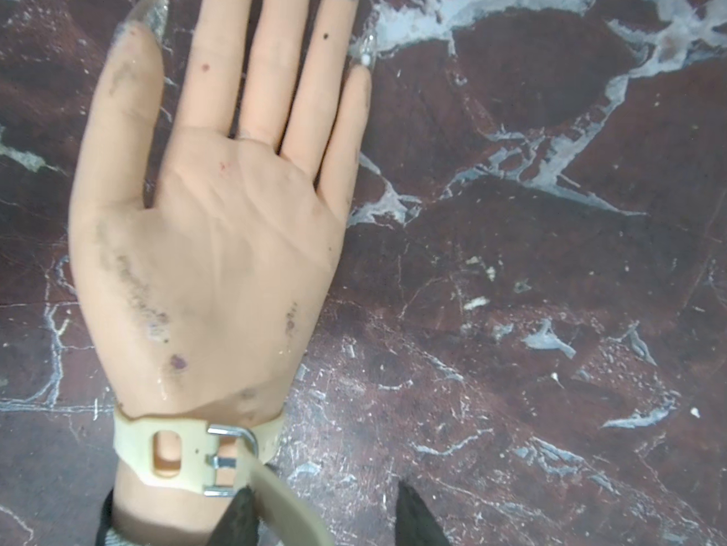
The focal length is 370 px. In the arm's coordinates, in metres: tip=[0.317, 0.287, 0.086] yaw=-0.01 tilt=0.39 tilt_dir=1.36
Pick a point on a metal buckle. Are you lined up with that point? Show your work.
Metal buckle: pixel (229, 431)
Where the gripper would land: (314, 400)
Offset right in the picture ≈ -0.030 m
Offset up in the picture ≈ 0.007 m, after correcting for the viewing angle (in raw pixels, the point is below the landing spot)
Picture right, in the arm's axes = (cos(yaw), sin(yaw)) = (cos(-0.01), sin(-0.01)) = (1.000, -0.010)
Picture up, in the arm's axes = (-sin(yaw), cos(yaw)) = (0.010, 1.000)
Move = offset right × picture right + offset up × picture up = -0.030 × (1.000, -0.010) + 0.007 × (0.010, 1.000) = (-0.030, 0.007) m
New position = tip + move = (0.317, 0.287) + (-0.030, 0.007) = (0.287, 0.294) m
Length of the move = √((-0.030)² + 0.007²) = 0.031 m
Lined up (within 0.02 m)? 0.031 ≥ 0.02, so no
